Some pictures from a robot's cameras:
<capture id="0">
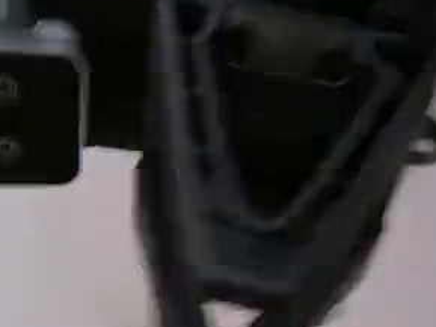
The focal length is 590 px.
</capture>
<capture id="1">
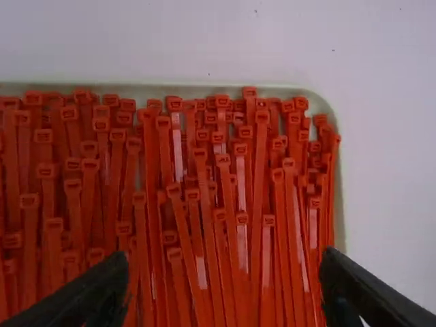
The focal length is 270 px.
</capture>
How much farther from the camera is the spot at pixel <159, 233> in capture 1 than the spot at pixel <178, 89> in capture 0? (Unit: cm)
4.3
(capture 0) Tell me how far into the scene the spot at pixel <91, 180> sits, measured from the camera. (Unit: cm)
88.8
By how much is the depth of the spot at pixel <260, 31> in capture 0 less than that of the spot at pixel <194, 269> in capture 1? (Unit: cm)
3.1
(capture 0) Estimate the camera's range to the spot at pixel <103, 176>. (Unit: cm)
88.9
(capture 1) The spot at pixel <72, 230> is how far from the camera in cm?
15.0
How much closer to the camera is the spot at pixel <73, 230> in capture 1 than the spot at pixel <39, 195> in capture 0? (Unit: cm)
73.3
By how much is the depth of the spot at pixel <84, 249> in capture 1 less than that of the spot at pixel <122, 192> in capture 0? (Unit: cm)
74.8
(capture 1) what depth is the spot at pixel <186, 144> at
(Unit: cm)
17.3
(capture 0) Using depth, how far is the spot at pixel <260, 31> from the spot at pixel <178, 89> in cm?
2.8
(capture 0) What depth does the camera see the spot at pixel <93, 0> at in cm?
16.7
